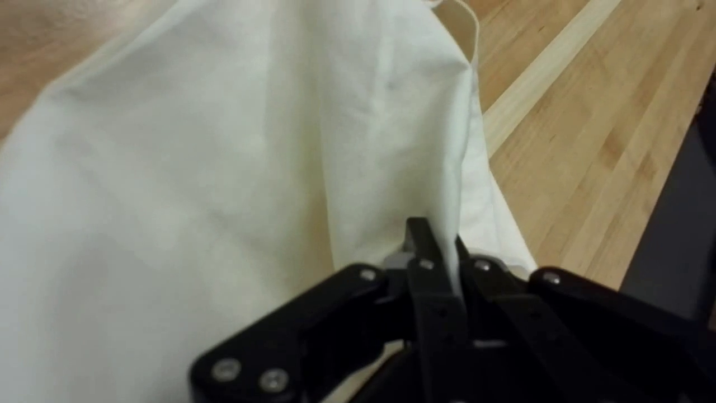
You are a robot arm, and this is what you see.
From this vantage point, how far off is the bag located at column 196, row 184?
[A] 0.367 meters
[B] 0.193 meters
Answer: B
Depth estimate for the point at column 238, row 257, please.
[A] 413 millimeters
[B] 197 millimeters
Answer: B
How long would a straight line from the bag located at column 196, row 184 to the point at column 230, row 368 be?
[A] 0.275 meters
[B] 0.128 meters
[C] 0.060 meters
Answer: B
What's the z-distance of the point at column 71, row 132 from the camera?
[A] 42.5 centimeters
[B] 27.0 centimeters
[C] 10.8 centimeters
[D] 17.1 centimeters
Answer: D
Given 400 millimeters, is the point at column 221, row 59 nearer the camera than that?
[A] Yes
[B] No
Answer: A
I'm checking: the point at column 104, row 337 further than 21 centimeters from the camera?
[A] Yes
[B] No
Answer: B
